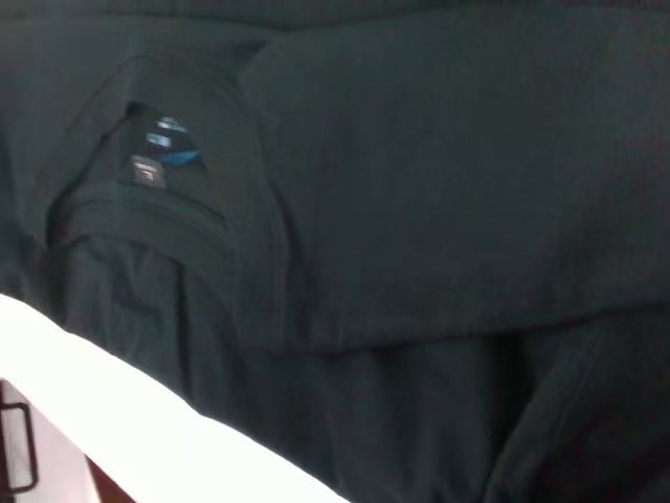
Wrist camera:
Report the depth difference of the surface at [67, 160] with respect to the surface at [615, 59]. -> 0.174 metres
distance camera the surface at [96, 82] -> 0.352 metres
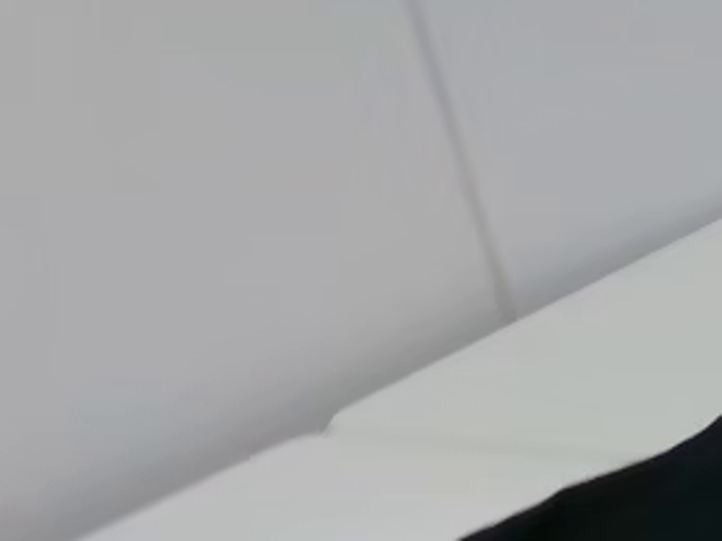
distance camera the surface at [212, 156] -> 0.996 metres
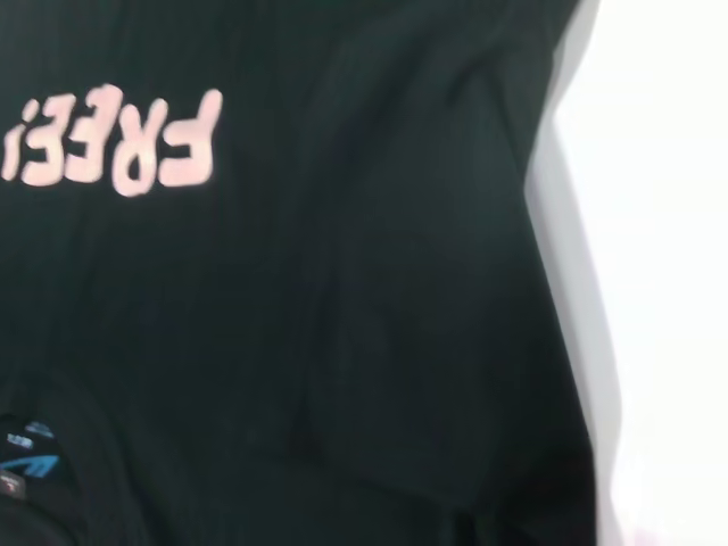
distance camera the surface at [511, 97] -> 0.245 metres
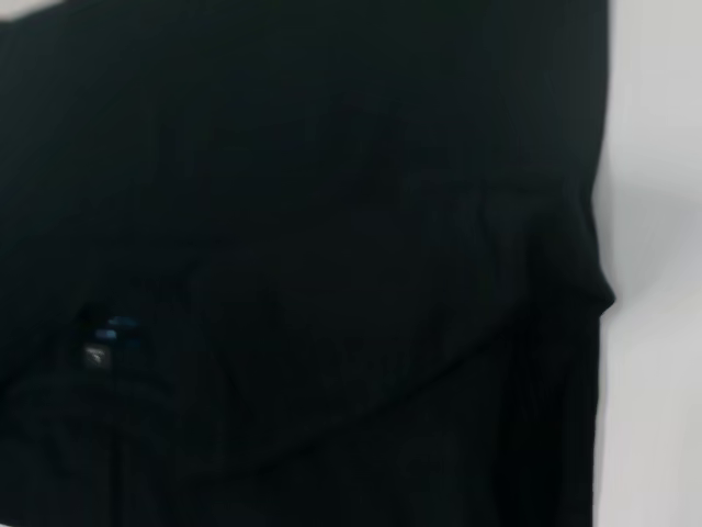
distance camera the surface at [535, 108] -> 0.310 metres
